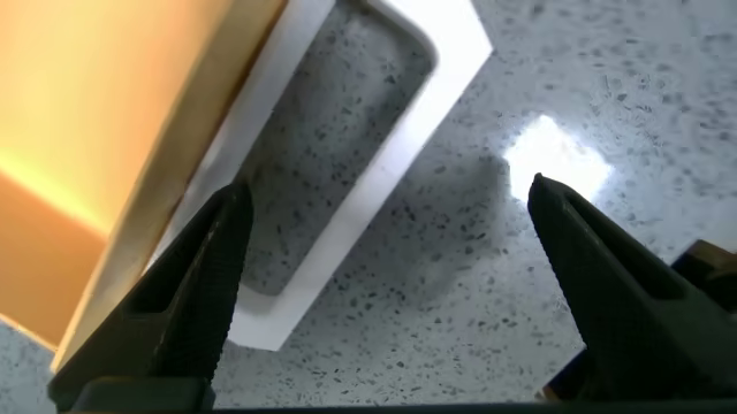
How far away does point (x=304, y=247) sit from the point where this was shot?
6.7 inches
Which is more close to camera, point (x=647, y=376) or point (x=278, y=81)?
Point (x=647, y=376)
Tell me how far it is between point (x=306, y=17) and point (x=222, y=383).
7.0 inches
How far does the camera sit from point (x=485, y=143)?
5.9 inches
What is the distance between the camera and point (x=222, y=383)?
7.6 inches
Find the distance between point (x=304, y=247) and point (x=278, y=81).
3.0 inches
